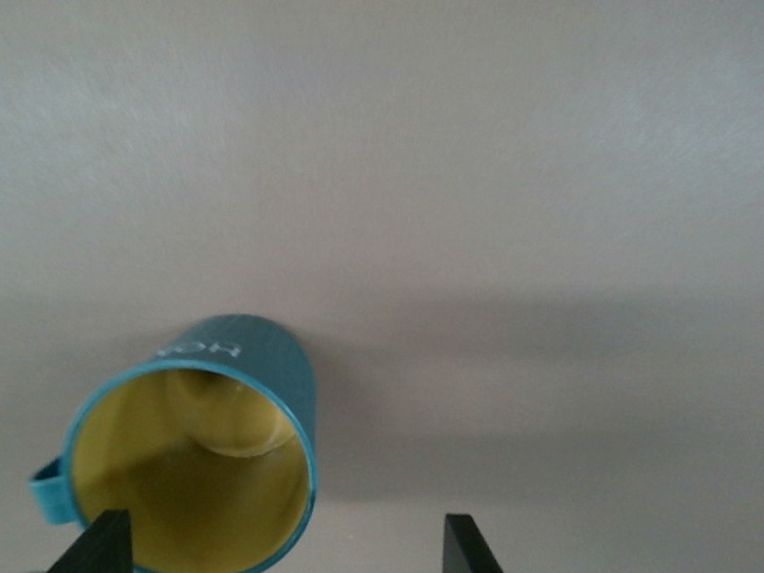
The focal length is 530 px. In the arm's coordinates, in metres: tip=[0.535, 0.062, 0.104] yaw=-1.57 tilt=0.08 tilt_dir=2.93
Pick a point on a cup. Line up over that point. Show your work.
Cup: at (197, 440)
Where the gripper would land: (296, 497)
Offset right in the image ~ -0.056 m
Offset up in the image ~ -0.014 m (measured in the arm's xy plane; from this camera angle, the point appears above the landing spot)
Image right, in the arm's axes = (cos(yaw), sin(yaw)) = (cos(-1.57), sin(-1.57)) = (0.001, -1.000)
Image up, in the arm's axes = (-sin(yaw), cos(yaw)) = (1.000, 0.001)
Move = offset right * image right + offset up * image up = -0.056 * (0.001, -1.000) + (-0.014) * (1.000, 0.001) = (-0.014, 0.056) m
New position = tip + move = (0.535, 0.062) + (-0.014, 0.056) = (0.521, 0.118) m
Length of the move = sqrt((-0.014)**2 + 0.056**2) = 0.058 m
Lined up to begin with (within 0.02 m)? 0.058 >= 0.02, so no
